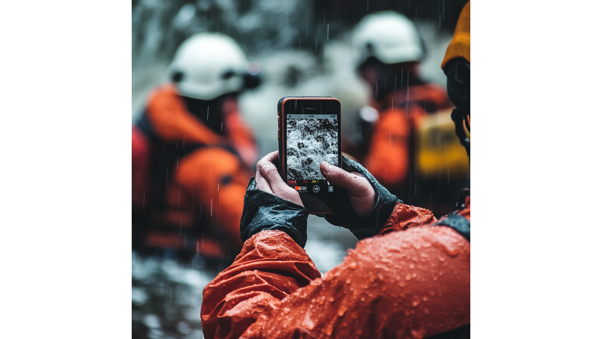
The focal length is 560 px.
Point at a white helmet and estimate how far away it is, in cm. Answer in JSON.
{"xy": [208, 66], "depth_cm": 190.8}
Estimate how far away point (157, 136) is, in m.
1.883
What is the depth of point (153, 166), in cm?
188.5
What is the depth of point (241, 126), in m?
1.923
